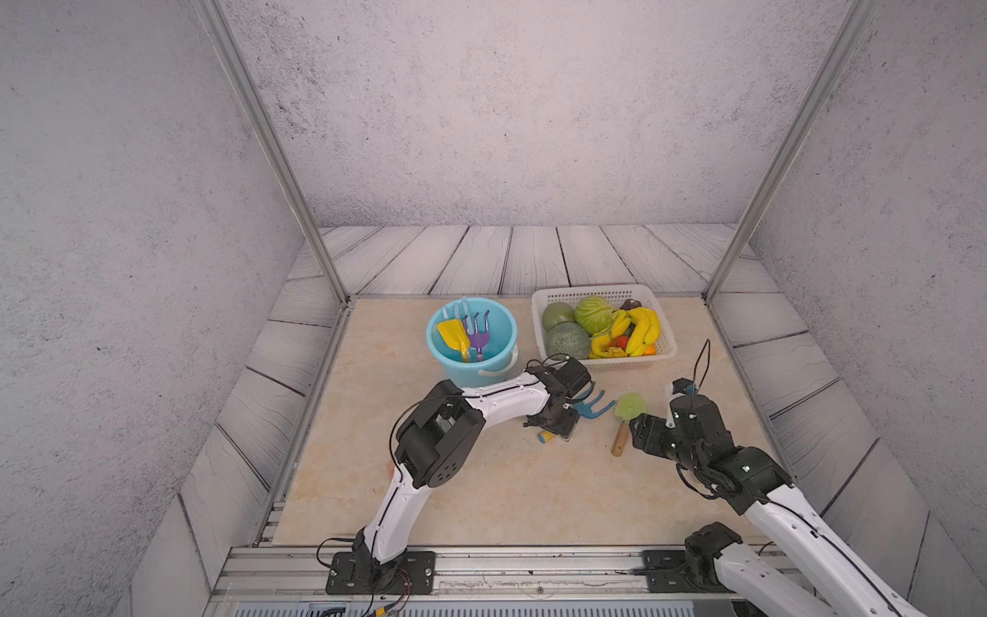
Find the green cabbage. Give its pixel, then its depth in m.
(594, 313), 1.007 m
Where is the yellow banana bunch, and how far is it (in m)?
(646, 331), 0.988 m
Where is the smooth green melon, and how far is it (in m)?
(557, 311), 1.092 m
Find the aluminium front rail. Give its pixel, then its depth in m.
(238, 572), 0.769 m
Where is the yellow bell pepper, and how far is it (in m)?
(600, 343), 1.047 m
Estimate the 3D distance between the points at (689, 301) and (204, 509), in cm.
131.7
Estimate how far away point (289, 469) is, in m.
0.906
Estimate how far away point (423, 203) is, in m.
1.030
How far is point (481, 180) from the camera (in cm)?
97.8
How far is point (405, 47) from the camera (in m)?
0.770
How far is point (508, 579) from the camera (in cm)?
74.3
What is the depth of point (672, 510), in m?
0.824
